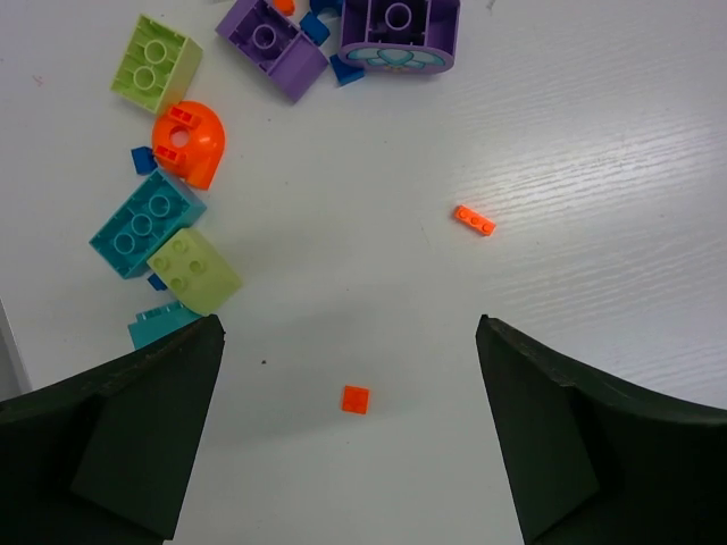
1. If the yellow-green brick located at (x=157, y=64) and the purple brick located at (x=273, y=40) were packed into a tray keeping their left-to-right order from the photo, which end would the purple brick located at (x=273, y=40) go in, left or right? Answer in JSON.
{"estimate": "right"}
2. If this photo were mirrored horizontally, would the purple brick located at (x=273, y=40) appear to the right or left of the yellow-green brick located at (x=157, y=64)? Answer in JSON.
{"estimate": "left"}
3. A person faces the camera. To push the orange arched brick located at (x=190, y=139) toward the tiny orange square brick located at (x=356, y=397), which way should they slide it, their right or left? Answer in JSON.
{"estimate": "left"}
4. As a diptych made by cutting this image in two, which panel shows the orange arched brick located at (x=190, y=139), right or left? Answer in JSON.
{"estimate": "left"}
